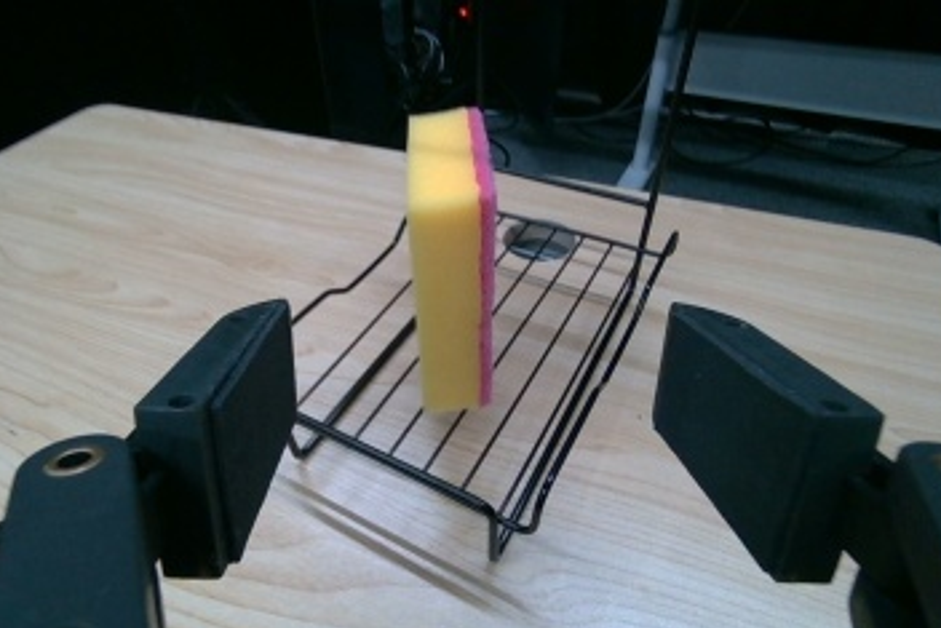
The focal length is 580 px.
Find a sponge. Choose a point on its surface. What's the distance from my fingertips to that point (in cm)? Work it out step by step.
Where the fingertips would meet: at (475, 354), depth: about 11.2 cm
Sponge: at (453, 193), depth: about 19.0 cm
Forward = object depth - fingertip depth = 19.0 - 11.2 = 7.8 cm
Right of the fingertips: about -0.1 cm
Down from the fingertips: about -4.8 cm
Total distance = sqrt(forward^2 + right^2 + down^2) = sqrt(7.8^2 + (-0.1)^2 + (-4.8)^2) = 9.2 cm
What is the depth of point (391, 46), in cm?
163.6
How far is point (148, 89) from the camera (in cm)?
129.7
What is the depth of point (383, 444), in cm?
29.2
